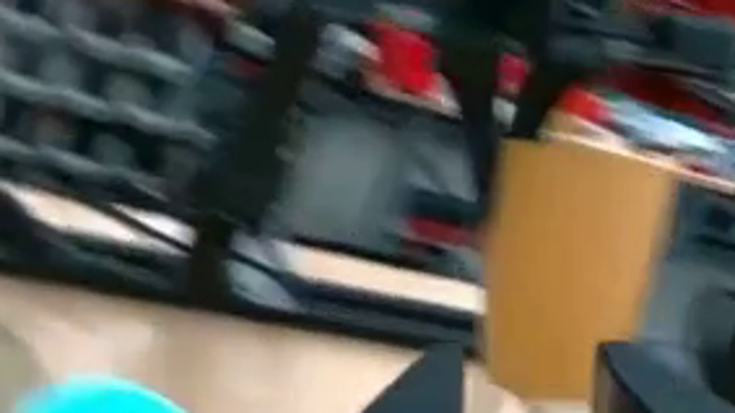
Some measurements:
Quick one: the point at (660,209) or the point at (68,128), which is farther out from the camera?
point at (68,128)
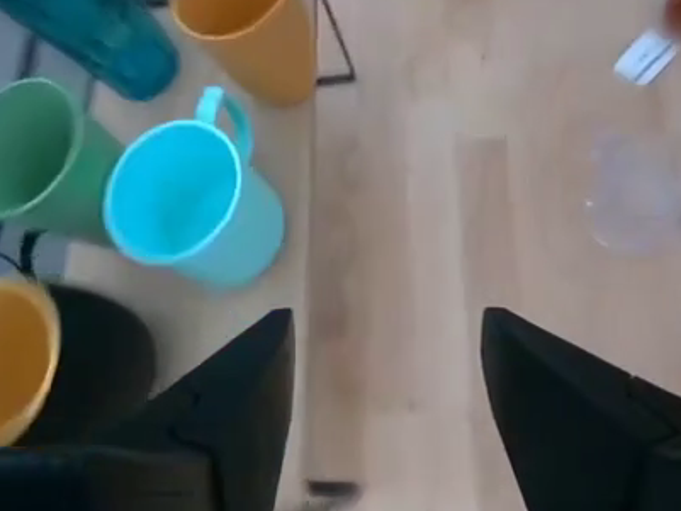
Quick one: the point at (196,190) or the point at (369,343), which is farther out from the camera?
point at (369,343)
